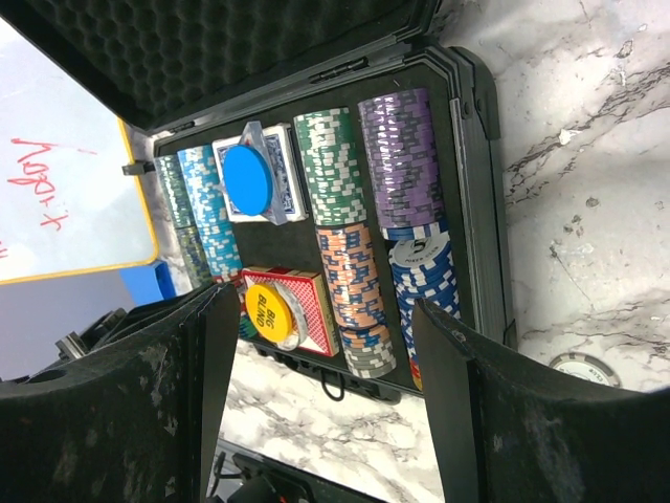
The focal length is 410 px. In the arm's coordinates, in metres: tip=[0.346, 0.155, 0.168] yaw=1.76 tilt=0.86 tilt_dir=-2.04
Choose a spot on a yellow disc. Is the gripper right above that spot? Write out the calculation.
Yellow disc: at (268, 309)
Going straight down, the gripper lands at: (457, 236)
Offset right in the picture ≈ -0.137 m
Offset up in the picture ≈ -0.084 m
Picture right, in the arm's axes = (cos(yaw), sin(yaw)) = (cos(1.76), sin(1.76)) = (-0.188, 0.982)
Picture up, in the arm's axes = (-sin(yaw), cos(yaw)) = (-0.982, -0.188)
Move = offset right × picture right + offset up × picture up = -0.137 × (-0.188, 0.982) + (-0.084) × (-0.982, -0.188) = (0.108, -0.119) m
Target = tip + move = (0.346, 0.155) + (0.108, -0.119) = (0.454, 0.036) m
Distance to move = √(0.108² + (-0.119)²) = 0.161 m
Lined up (within 0.02 m)? 0.161 ≥ 0.02, so no
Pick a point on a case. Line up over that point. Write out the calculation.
Case: at (184, 68)
Going straight down, the gripper lands at: (457, 236)
Offset right in the picture ≈ -0.231 m
Offset up in the picture ≈ 0.091 m
Picture right, in the arm's axes = (cos(yaw), sin(yaw)) = (cos(1.76), sin(1.76)) = (-0.188, 0.982)
Picture up, in the arm's axes = (-sin(yaw), cos(yaw)) = (-0.982, -0.188)
Move = offset right × picture right + offset up × picture up = -0.231 × (-0.188, 0.982) + 0.091 × (-0.982, -0.188) = (-0.046, -0.244) m
Target = tip + move = (0.346, 0.155) + (-0.046, -0.244) = (0.300, -0.089) m
Distance to move = √((-0.046)² + (-0.244)²) = 0.248 m
Lined up before moving (within 0.02 m)? 0.248 ≥ 0.02, so no
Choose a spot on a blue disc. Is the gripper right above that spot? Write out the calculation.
Blue disc: at (247, 175)
Going straight down, the gripper lands at: (457, 236)
Offset right in the picture ≈ -0.144 m
Offset up in the picture ≈ 0.019 m
Picture right, in the arm's axes = (cos(yaw), sin(yaw)) = (cos(1.76), sin(1.76)) = (-0.188, 0.982)
Picture up, in the arm's axes = (-sin(yaw), cos(yaw)) = (-0.982, -0.188)
Move = offset right × picture right + offset up × picture up = -0.144 × (-0.188, 0.982) + 0.019 × (-0.982, -0.188) = (0.008, -0.145) m
Target = tip + move = (0.346, 0.155) + (0.008, -0.145) = (0.354, 0.010) m
Distance to move = √(0.008² + (-0.145)²) = 0.145 m
Lined up (within 0.02 m)? 0.145 ≥ 0.02, so no
